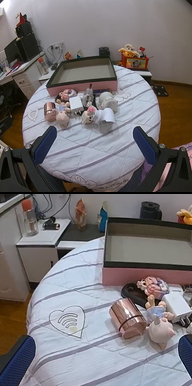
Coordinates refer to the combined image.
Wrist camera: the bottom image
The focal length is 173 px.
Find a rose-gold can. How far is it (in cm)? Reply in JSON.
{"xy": [128, 318], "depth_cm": 26.0}
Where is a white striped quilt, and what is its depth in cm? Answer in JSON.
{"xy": [109, 371], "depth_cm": 23.2}
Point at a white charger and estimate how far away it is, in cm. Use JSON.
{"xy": [177, 305], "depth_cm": 28.8}
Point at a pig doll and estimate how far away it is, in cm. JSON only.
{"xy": [160, 330], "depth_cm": 24.8}
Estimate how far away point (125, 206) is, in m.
1.191
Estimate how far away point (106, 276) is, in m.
0.350
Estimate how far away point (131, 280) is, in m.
0.355
